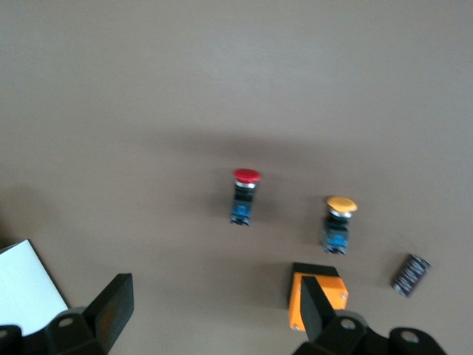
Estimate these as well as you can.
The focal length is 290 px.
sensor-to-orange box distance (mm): 408
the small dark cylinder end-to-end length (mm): 65
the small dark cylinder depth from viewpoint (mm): 440
